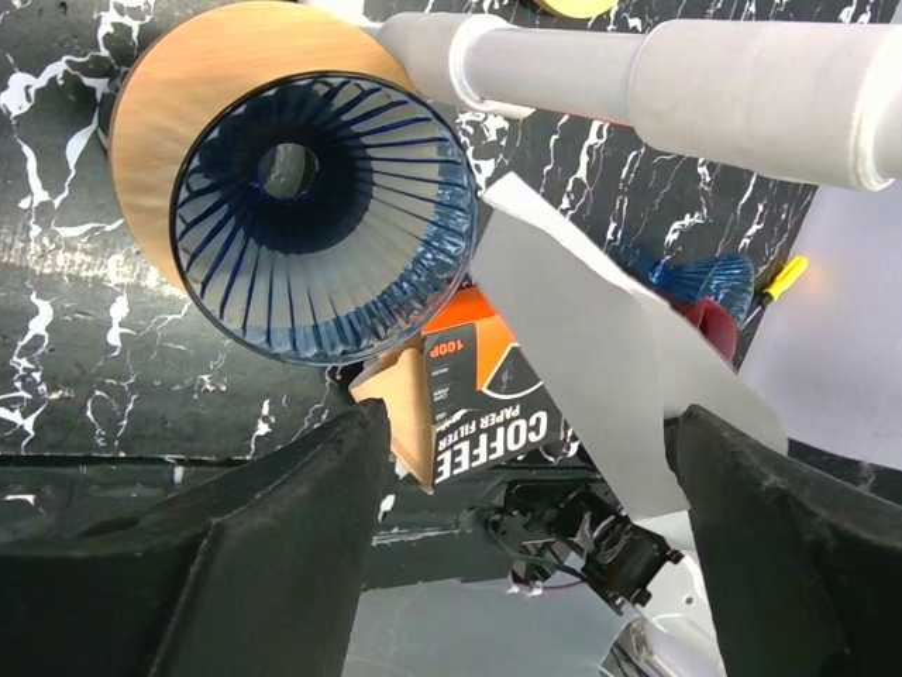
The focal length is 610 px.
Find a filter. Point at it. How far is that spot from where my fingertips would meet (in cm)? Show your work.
Where the fingertips would meet: pixel (530, 417), depth ≈ 14.9 cm
Filter: pixel (324, 200), depth ≈ 24.8 cm
Ahead = object depth - fingertip depth = 24.8 - 14.9 = 9.9 cm
Right of the fingertips ≈ -8.5 cm
Down from the fingertips ≈ -7.6 cm
Straight-line distance = √(ahead² + right² + down²) = √(9.9² + (-8.5)² + (-7.6)²) = 15.1 cm
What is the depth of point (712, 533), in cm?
12.1
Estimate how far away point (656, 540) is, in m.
0.560
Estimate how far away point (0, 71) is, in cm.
27.1
